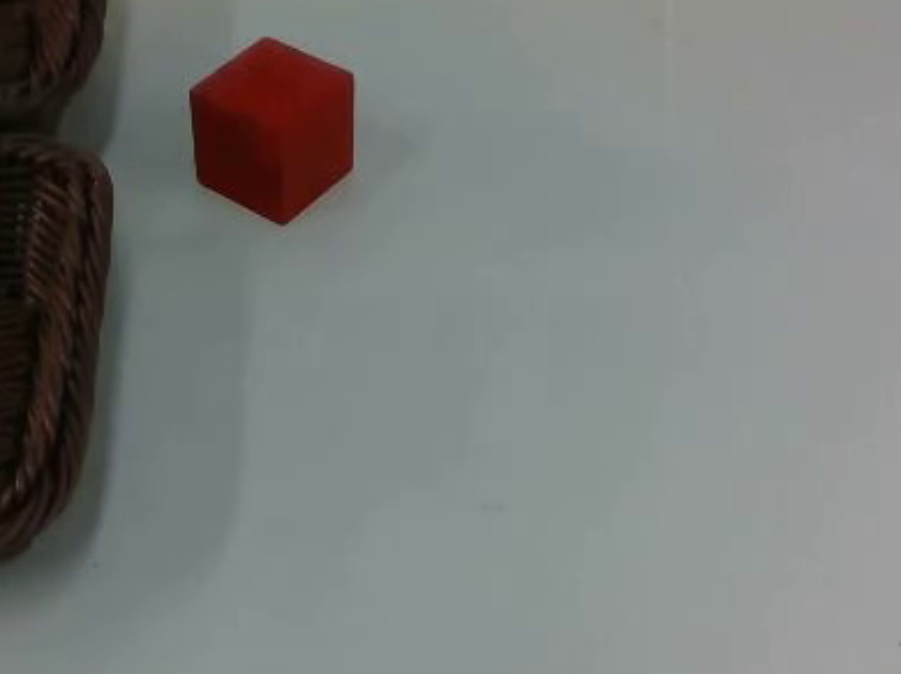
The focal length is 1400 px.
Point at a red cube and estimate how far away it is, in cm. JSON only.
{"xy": [273, 130], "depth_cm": 55.9}
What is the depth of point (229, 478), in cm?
50.5
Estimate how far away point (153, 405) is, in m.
0.530
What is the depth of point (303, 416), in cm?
52.3
